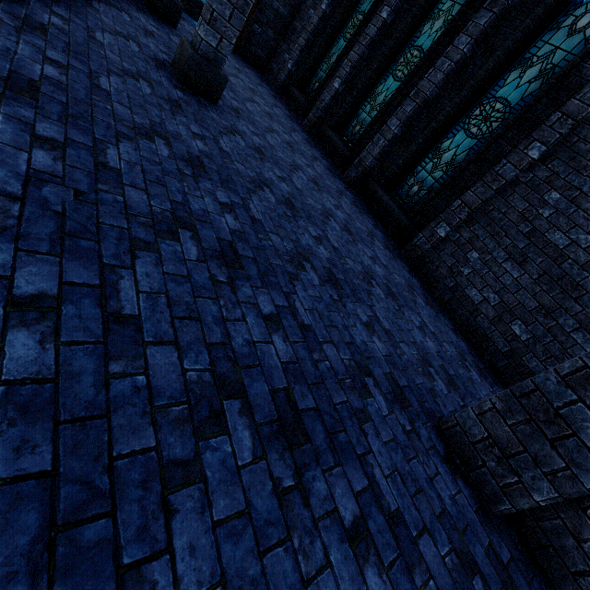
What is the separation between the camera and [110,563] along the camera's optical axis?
104 cm

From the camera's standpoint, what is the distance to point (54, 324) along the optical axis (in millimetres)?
1423

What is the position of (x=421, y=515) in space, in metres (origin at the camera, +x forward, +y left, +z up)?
(2.10, -0.90, -1.57)

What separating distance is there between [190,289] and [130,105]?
2.66 m

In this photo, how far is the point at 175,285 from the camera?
6.73 feet

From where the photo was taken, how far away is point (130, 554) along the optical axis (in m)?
1.09

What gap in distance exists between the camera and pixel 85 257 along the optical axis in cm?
175

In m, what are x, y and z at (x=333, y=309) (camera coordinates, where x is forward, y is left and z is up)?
(3.22, -0.42, -0.16)

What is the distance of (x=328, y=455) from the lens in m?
1.93

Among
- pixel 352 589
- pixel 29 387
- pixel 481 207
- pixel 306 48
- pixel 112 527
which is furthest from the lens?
pixel 306 48

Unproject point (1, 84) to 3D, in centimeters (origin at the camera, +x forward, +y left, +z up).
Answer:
(225, 224, 161)

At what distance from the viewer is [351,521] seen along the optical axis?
1.74 m

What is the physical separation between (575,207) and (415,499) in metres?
5.46

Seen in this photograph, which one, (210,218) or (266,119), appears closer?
(210,218)

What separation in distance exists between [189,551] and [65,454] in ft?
2.06

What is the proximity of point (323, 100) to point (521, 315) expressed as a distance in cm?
831

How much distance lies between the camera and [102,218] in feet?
6.66

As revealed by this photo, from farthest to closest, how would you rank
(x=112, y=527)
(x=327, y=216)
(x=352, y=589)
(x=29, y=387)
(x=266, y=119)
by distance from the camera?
(x=266, y=119)
(x=327, y=216)
(x=352, y=589)
(x=29, y=387)
(x=112, y=527)

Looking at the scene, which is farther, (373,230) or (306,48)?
(306,48)

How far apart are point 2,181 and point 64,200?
29cm

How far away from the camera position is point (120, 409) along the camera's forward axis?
137 cm

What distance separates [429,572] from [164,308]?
2.34m

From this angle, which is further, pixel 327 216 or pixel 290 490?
pixel 327 216
